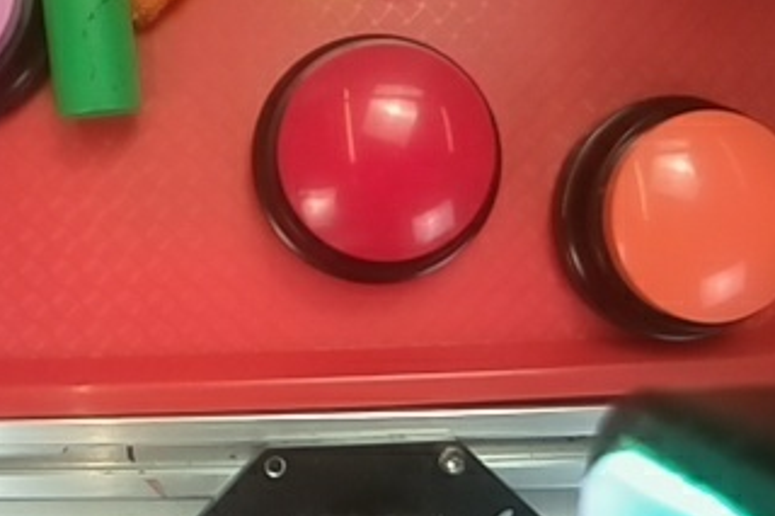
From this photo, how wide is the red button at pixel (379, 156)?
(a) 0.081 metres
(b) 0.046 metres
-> (a) 0.081 metres
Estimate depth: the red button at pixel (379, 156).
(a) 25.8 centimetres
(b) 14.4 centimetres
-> (a) 25.8 centimetres
